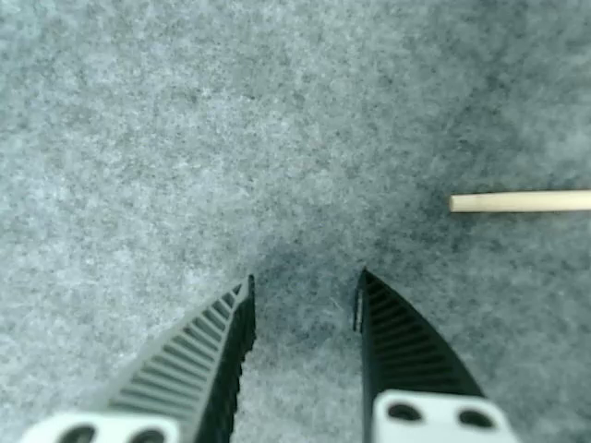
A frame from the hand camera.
Seen from the camera, the surface at [99, 196] lies at a depth of 153 millimetres.
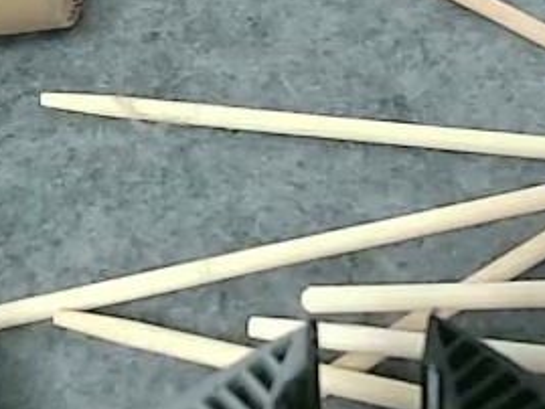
Seen from the camera, the surface at [205, 112] lies at a depth of 226 millimetres.
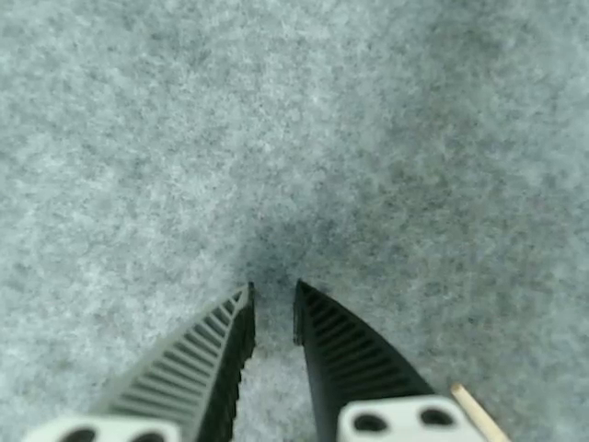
Seen from the camera, the surface at [340, 44] lies at a depth of 109 millimetres.
